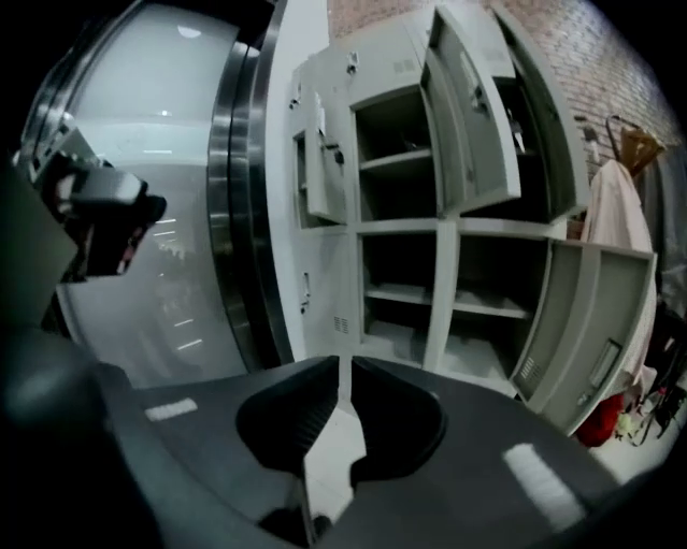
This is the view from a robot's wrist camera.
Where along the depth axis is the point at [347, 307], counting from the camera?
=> 23.9 inches.
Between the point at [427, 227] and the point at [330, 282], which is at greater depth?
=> The point at [330, 282].
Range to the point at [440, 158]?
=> 12.8 inches.
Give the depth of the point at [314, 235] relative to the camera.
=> 24.4 inches.
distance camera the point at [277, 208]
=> 24.5 inches.
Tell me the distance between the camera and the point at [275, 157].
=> 22.4 inches.
